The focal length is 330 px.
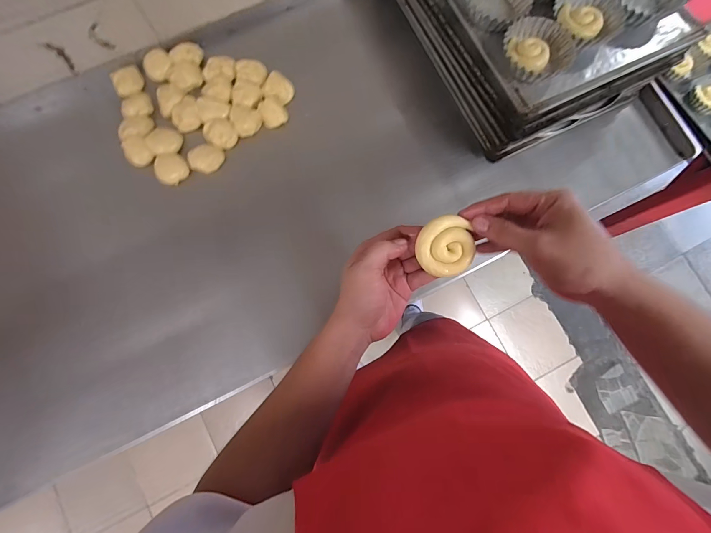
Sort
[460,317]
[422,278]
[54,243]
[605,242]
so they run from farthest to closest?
[460,317], [54,243], [422,278], [605,242]

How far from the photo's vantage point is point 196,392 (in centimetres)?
52.8

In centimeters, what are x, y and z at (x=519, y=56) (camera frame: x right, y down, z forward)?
(23.6, -30.2, 47.7)

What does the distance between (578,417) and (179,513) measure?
5.099 ft

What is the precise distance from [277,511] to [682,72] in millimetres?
1217

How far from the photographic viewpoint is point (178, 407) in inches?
20.09

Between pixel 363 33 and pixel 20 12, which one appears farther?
pixel 363 33

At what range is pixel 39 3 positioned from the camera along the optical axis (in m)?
0.506

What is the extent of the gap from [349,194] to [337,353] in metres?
0.448

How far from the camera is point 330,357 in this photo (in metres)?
0.341

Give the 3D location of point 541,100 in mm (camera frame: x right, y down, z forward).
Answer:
(265, -237, 473)

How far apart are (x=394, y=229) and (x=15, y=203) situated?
0.817 m

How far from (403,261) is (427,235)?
5.4 cm

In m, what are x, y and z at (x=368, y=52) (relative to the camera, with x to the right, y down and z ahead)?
(0.026, -0.437, 0.675)

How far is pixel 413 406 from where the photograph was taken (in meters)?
0.300

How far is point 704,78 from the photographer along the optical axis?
31.16 inches

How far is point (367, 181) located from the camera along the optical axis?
705 millimetres

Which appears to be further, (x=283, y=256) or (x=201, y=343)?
(x=283, y=256)

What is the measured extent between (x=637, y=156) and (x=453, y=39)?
0.416 m

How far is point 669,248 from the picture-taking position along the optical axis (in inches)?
58.56

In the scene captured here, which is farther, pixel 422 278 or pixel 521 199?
pixel 422 278

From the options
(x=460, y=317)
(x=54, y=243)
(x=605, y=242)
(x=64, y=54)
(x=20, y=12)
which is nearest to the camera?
(x=605, y=242)

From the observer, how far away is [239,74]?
609 mm
